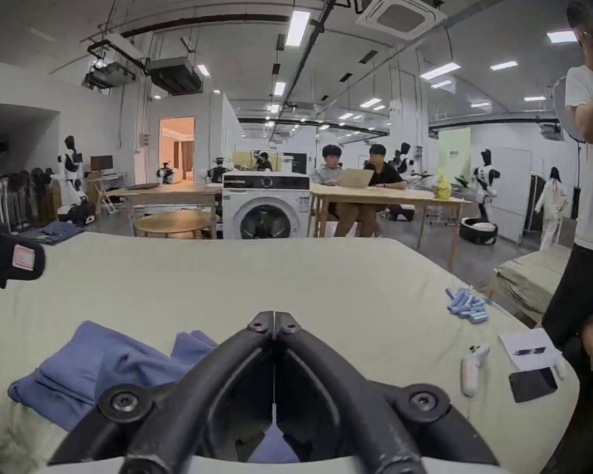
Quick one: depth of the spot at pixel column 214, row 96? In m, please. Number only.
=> 5.00
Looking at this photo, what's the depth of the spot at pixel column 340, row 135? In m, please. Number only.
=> 8.19
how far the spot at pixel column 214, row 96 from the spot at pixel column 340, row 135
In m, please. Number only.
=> 5.26
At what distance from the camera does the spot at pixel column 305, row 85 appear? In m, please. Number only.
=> 7.66
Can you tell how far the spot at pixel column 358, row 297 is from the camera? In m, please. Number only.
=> 0.57
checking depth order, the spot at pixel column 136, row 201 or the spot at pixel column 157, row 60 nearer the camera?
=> spot at pixel column 136, row 201
